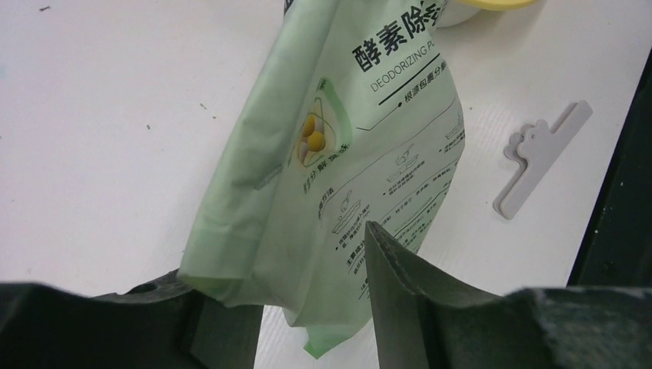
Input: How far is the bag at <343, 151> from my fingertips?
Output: 1.4 in.
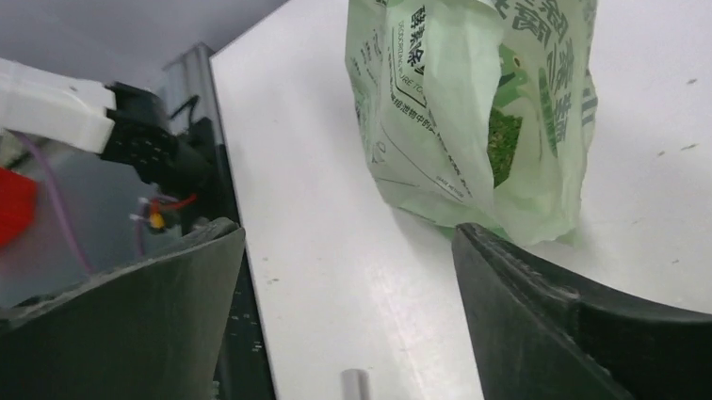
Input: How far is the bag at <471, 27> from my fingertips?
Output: 4.5 in.
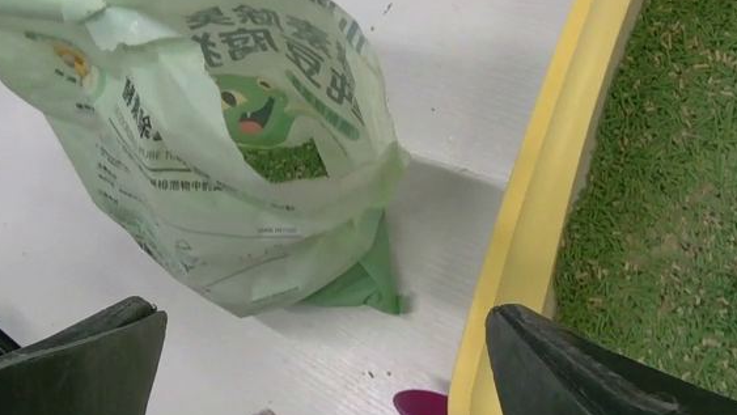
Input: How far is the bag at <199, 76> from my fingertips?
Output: 4.3 in.
